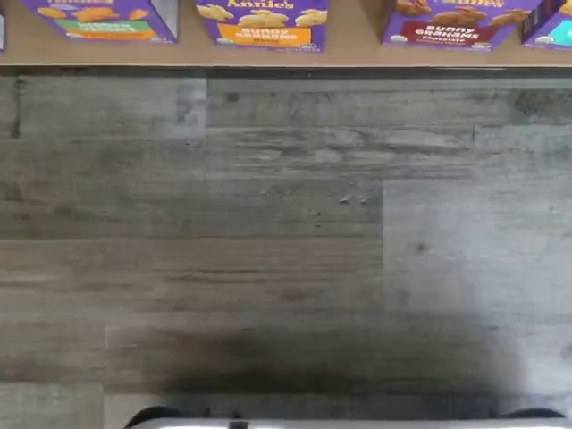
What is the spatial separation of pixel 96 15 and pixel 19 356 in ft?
1.557

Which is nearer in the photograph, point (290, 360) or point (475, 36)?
point (475, 36)

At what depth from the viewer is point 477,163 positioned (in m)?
0.748

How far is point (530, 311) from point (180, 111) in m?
0.558

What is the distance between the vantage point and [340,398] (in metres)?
0.747

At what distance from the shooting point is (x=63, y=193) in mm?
761

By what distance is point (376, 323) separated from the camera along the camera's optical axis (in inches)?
29.40

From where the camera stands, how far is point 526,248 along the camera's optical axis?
2.441ft

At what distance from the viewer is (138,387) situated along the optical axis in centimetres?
75.4

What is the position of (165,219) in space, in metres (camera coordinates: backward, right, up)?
(-0.757, -0.179, 0.007)

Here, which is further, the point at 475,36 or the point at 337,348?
the point at 337,348

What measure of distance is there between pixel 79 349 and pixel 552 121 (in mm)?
728

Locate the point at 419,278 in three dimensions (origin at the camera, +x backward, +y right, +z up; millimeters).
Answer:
(-746, 174, -75)

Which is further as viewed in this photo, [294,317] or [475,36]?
[294,317]

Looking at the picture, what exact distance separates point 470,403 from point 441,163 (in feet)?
1.090

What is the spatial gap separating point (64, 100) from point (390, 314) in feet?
1.787

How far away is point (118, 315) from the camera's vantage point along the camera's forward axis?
0.756m

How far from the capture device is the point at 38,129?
764mm

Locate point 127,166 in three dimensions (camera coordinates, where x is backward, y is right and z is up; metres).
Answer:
(-0.760, -0.234, 0.081)

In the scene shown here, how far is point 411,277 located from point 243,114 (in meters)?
0.326

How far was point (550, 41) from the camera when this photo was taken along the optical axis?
2.170 feet
